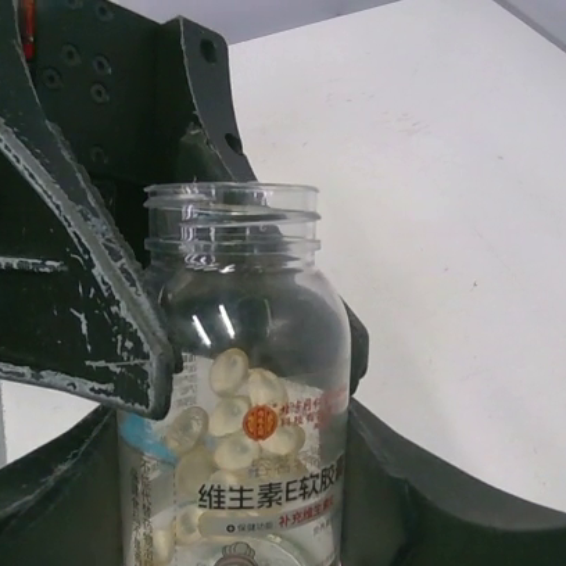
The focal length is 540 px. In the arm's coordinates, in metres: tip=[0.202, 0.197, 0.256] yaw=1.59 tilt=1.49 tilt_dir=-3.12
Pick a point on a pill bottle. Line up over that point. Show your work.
Pill bottle: pixel (232, 482)
Going straight down, the gripper lands at: (234, 400)
Gap right in the picture ≈ 0.003 m
Gap up in the picture ≈ -0.036 m
Picture right, in the arm's axes = (cos(yaw), sin(yaw)) = (cos(1.59), sin(1.59)) = (-0.019, 1.000)
Picture up, in the arm's axes = (-sin(yaw), cos(yaw)) = (-1.000, -0.019)
Move = gap right * picture right + gap up * picture up = 0.003 * (-0.019, 1.000) + (-0.036) * (-1.000, -0.019) = (0.036, 0.004) m
New position = tip + move = (0.202, 0.197) + (0.036, 0.004) = (0.238, 0.201) m
Distance to move = sqrt(0.036^2 + 0.004^2) = 0.036 m
Lined up before the move (within 0.02 m)? 0.036 >= 0.02, so no
